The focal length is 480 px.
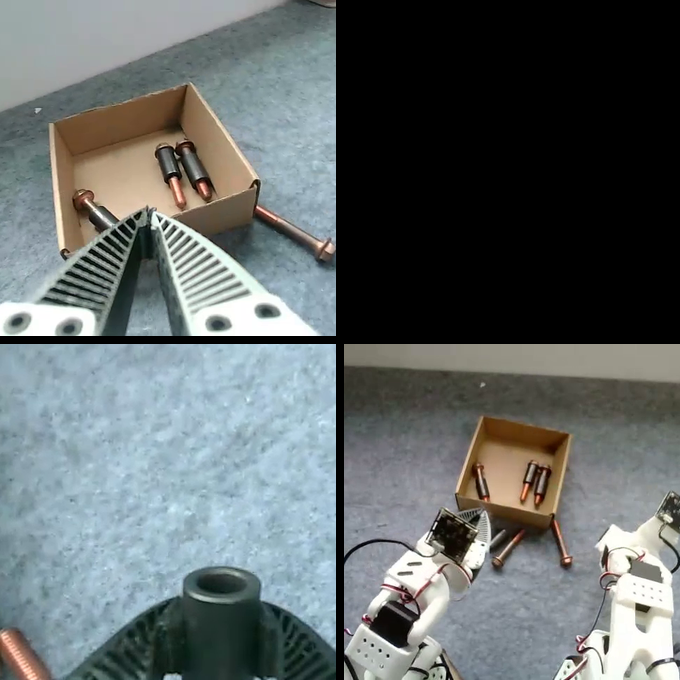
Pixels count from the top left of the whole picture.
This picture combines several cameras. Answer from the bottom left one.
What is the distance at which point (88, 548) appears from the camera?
0.187m

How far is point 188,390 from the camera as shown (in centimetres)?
18.3

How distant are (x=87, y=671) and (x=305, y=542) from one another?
90 millimetres

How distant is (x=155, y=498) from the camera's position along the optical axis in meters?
0.180

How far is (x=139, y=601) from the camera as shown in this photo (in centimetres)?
17.5

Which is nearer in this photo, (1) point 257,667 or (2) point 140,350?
(1) point 257,667

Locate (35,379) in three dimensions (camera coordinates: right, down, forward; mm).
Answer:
(-53, -54, 209)

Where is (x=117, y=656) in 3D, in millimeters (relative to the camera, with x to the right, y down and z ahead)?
(-10, 29, 98)

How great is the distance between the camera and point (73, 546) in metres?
0.189

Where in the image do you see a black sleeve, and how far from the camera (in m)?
(219,667), 0.106 m

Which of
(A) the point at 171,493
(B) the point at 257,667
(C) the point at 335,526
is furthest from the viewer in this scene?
(A) the point at 171,493

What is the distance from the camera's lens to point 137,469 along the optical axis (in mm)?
185

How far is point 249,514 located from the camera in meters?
0.166

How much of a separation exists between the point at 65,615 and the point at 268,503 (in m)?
0.085

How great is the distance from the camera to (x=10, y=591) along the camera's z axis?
19.6cm

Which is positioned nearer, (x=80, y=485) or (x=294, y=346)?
(x=294, y=346)

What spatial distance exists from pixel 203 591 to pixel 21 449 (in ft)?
0.417

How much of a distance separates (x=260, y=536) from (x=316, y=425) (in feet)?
0.142
